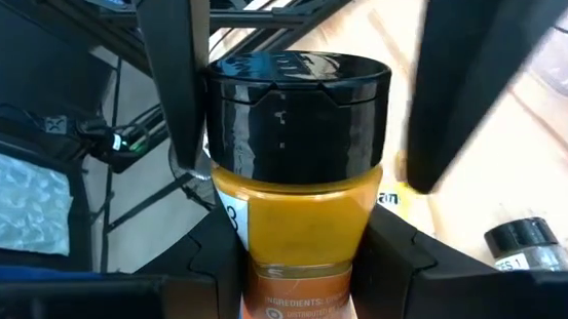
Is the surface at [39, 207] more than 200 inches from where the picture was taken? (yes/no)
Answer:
no
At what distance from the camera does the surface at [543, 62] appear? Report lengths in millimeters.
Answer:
Maybe 333 millimeters.
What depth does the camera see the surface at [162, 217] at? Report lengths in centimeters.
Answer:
That's 191.4 centimeters.
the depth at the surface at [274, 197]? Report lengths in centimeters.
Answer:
Around 6.8 centimeters.
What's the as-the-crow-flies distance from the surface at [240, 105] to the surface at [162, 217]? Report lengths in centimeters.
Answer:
200.7 centimeters
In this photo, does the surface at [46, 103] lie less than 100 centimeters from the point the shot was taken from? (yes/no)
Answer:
no
